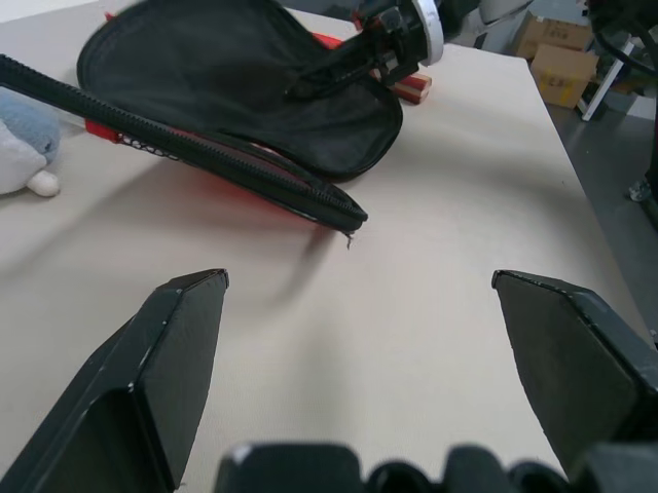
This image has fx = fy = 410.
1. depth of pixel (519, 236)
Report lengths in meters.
Close to 0.286 m.
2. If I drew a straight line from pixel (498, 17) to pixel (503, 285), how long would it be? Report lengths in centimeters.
Approximately 28.1 cm.
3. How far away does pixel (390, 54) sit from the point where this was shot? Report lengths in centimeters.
30.8 cm from the camera.
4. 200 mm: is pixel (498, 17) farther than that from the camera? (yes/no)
yes
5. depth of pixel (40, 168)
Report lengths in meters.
I'd say 0.242 m.
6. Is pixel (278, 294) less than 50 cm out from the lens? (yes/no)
yes
